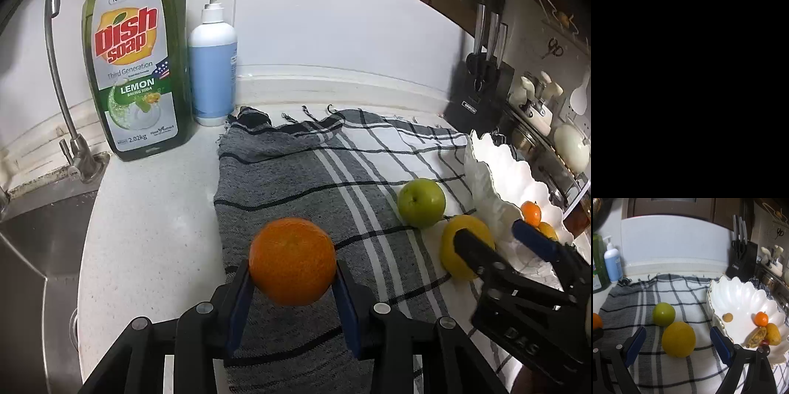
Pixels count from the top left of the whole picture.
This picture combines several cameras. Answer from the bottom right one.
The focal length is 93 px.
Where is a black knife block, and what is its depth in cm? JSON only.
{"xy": [742, 261], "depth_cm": 32.2}
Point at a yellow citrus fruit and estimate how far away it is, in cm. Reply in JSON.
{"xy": [679, 342], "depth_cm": 12.2}
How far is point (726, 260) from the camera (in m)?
0.427
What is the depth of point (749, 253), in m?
0.279
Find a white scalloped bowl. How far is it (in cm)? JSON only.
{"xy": [741, 294], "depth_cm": 25.4}
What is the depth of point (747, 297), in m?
0.250
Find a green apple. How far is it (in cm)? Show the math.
Location: (663, 314)
Edges: (661, 326), (666, 302)
Size in the image = sqrt((666 - 661)**2 + (326 - 302)**2) = 25 px
Real size ~ 4.7 cm
Distance from the camera = focal length * real size / size in the image = 93 * 4.7 / 25 = 17.5 cm
